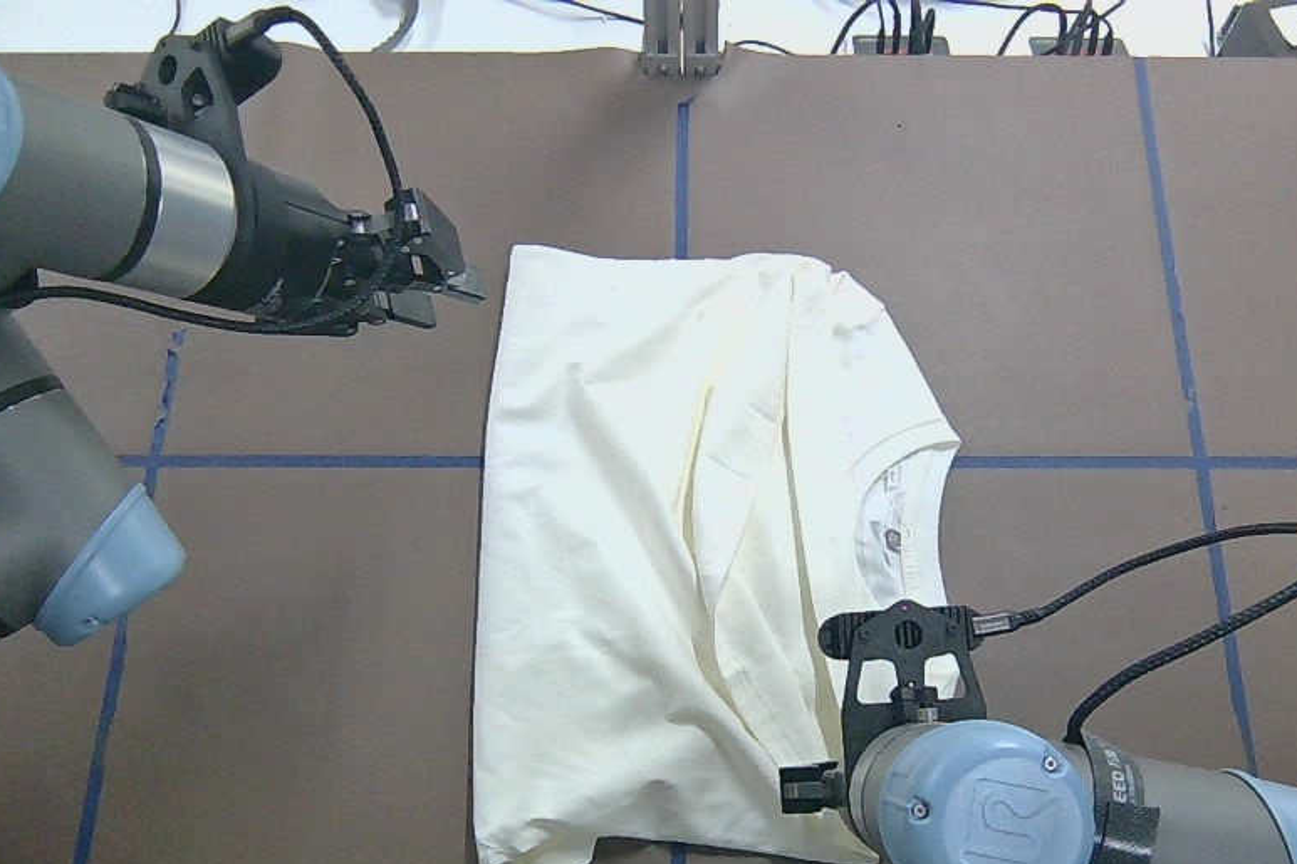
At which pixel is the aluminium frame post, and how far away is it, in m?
(682, 37), 0.992 m
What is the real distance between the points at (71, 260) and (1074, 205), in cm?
77.6
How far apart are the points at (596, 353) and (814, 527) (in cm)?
21.5
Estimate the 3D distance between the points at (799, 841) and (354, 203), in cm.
63.9
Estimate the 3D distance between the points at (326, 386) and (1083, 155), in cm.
66.5
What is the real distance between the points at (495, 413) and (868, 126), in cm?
42.3
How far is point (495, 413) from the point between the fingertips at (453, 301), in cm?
17.3
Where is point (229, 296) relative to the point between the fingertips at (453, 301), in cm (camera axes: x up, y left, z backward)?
-3.7, 7.7, 15.2
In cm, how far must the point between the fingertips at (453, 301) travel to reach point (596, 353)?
18.2
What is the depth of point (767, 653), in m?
0.824
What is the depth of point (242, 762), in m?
0.815
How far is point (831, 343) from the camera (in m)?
0.920
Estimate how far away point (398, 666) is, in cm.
84.0
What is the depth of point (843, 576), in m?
0.850
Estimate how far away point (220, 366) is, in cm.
92.6
